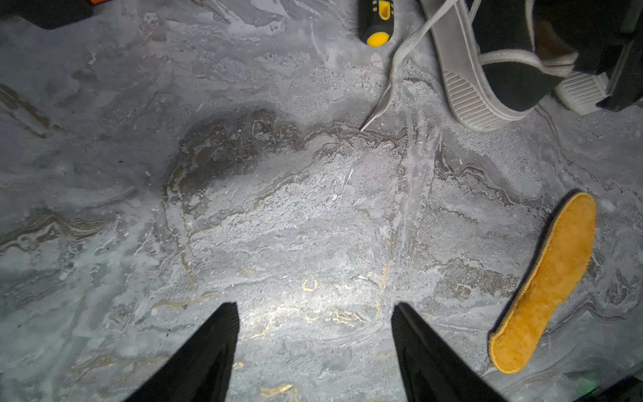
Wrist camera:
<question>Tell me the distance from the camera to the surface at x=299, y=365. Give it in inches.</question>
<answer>8.0 inches</answer>
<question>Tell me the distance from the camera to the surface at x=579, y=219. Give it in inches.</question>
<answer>11.1 inches</answer>
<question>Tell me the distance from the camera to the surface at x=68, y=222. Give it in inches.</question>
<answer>6.2 inches</answer>
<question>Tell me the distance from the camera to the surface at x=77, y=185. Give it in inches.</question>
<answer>6.2 inches</answer>
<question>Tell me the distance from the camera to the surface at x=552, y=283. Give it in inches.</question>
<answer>10.7 inches</answer>
